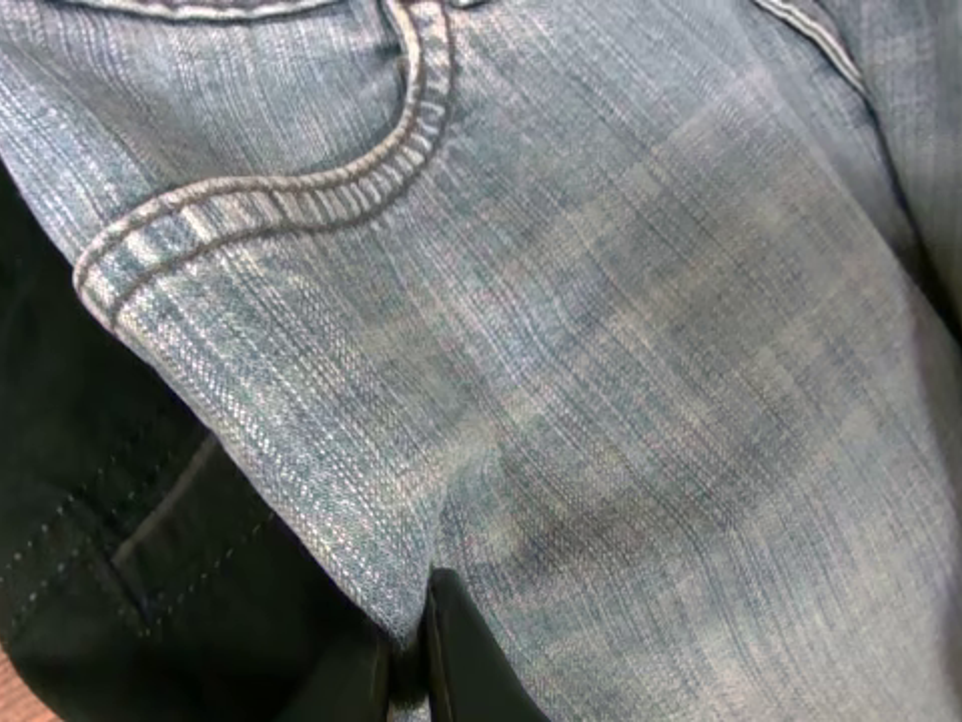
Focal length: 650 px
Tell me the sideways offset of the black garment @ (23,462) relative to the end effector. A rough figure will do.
8 centimetres left.

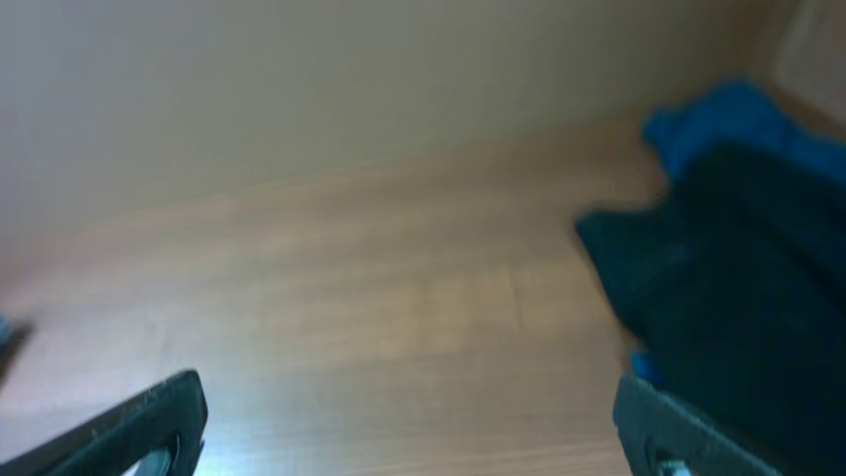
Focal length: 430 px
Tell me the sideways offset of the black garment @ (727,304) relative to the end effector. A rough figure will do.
27 centimetres right.

